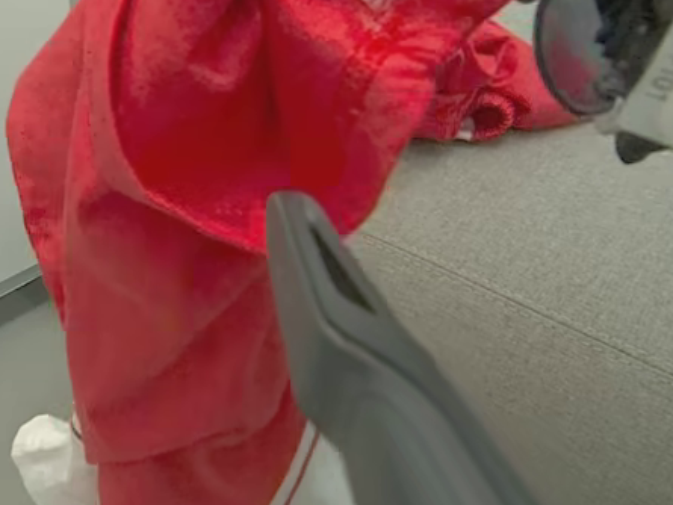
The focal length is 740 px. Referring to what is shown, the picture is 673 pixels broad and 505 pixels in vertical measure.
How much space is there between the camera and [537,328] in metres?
0.485

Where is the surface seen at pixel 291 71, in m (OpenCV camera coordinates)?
(-0.010, -0.043, 0.179)

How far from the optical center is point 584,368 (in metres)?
0.473

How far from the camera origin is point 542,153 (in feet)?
1.912

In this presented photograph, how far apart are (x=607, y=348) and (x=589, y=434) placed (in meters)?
0.049

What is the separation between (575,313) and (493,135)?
15.8 centimetres

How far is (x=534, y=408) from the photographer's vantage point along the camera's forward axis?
48.1 centimetres

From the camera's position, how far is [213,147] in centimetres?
18.5

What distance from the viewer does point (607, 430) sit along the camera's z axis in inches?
18.35

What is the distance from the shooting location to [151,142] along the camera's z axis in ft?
0.597

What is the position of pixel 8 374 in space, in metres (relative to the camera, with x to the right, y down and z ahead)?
(-0.366, 0.144, 0.785)

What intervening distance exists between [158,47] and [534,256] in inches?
14.59

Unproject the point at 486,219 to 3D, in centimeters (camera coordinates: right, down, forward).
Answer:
(9.4, -2.2, 52.9)

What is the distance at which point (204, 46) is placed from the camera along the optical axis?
7.11 inches

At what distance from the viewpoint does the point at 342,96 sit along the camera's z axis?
6.88 inches
